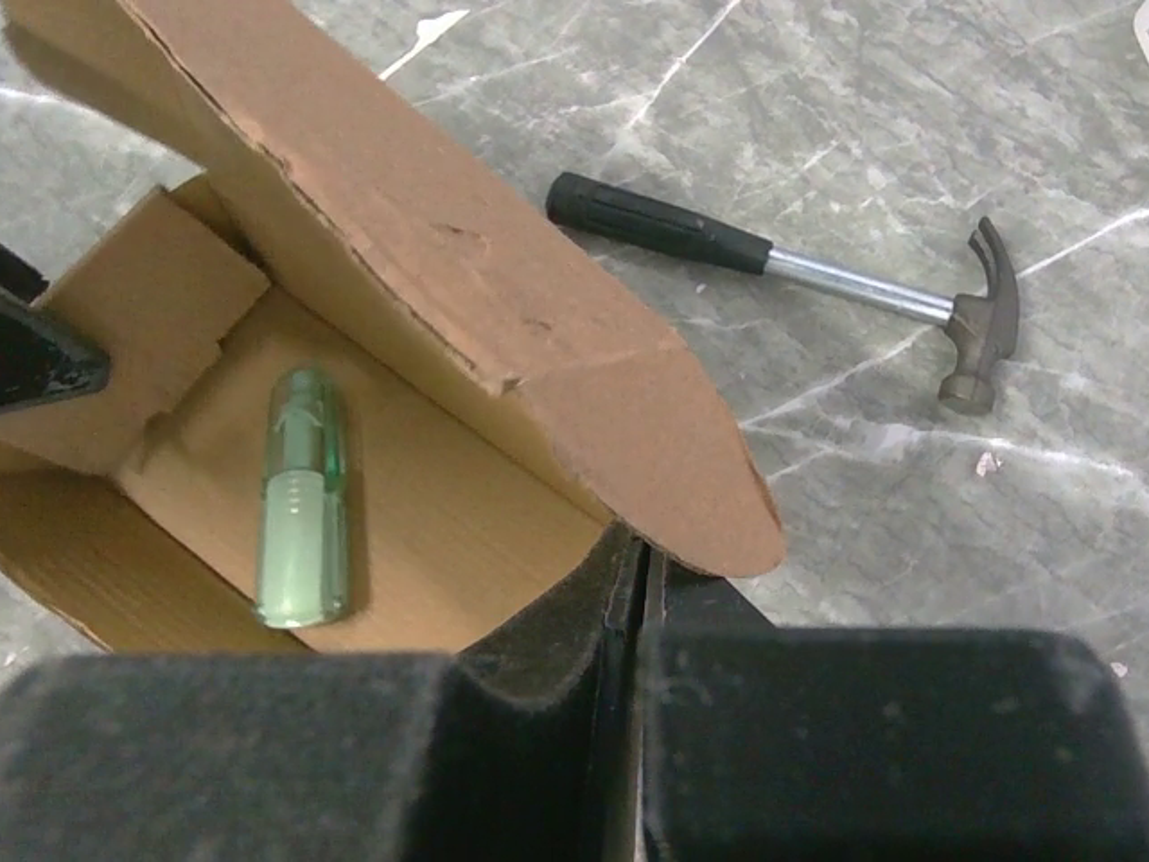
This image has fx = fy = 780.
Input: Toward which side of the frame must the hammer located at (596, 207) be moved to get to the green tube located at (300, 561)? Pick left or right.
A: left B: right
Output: A
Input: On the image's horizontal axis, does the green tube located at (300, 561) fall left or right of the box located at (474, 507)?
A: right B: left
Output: B
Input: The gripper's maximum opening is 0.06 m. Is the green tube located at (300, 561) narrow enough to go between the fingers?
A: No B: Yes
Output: B
